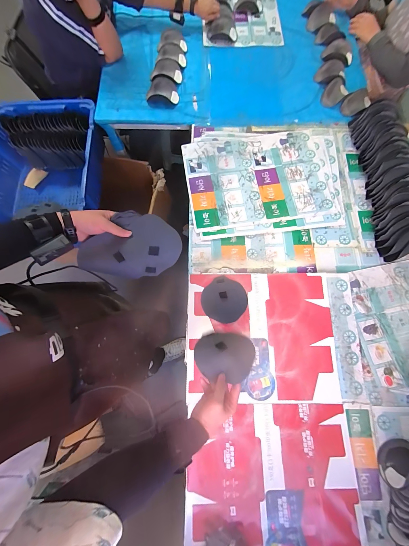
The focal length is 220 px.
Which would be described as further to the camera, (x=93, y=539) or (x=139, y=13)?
(x=139, y=13)

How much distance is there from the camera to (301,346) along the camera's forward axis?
2.324 ft

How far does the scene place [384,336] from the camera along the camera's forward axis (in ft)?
2.395

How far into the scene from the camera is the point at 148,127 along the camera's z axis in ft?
3.362

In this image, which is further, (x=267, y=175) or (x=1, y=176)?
(x=1, y=176)

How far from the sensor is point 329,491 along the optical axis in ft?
2.013

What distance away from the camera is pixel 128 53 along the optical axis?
114.1 centimetres

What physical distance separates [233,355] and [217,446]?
1.021 feet

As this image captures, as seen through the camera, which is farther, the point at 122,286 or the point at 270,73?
the point at 122,286

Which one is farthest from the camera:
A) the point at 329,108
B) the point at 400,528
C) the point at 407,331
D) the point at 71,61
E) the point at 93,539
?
the point at 71,61

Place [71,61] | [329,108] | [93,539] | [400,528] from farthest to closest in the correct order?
1. [71,61]
2. [329,108]
3. [400,528]
4. [93,539]

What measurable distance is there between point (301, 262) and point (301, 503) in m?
0.698

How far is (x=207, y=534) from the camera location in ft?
1.906

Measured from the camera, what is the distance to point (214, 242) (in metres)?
0.803

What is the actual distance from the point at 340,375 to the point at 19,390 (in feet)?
2.619

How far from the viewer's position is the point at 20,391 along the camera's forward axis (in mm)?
227

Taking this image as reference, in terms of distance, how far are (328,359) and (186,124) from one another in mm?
1088

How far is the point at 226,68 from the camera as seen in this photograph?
1072 mm

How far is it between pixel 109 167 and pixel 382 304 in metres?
1.361

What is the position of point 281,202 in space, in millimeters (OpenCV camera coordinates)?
(296, -269, 846)

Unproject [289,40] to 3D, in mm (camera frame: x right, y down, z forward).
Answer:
(447, -1215, 1155)

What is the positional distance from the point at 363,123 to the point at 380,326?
2.619ft

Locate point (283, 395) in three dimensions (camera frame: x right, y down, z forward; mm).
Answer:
(239, 372, 670)
